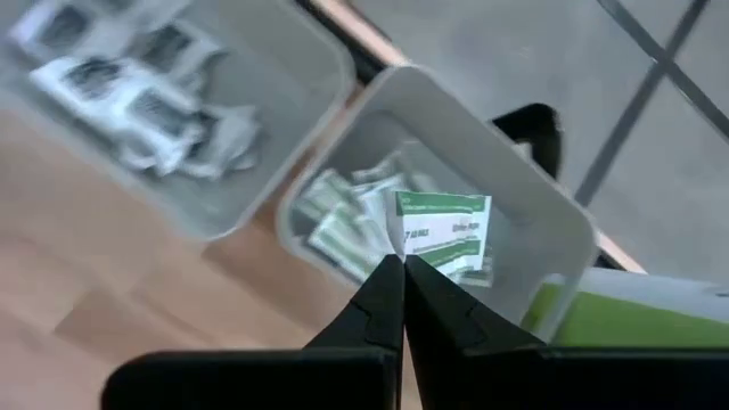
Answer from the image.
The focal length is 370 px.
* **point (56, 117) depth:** 233 mm
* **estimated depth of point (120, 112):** 233 mm
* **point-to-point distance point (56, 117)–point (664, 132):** 1928 mm
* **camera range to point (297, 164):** 280 mm
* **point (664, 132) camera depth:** 1519 mm
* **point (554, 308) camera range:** 258 mm
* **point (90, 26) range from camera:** 238 mm
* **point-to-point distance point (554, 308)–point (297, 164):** 212 mm
